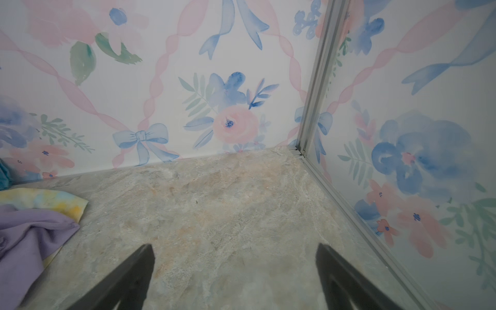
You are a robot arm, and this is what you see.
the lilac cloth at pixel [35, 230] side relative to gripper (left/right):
Left
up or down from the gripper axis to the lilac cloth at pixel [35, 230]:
Down
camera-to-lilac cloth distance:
31.6 cm
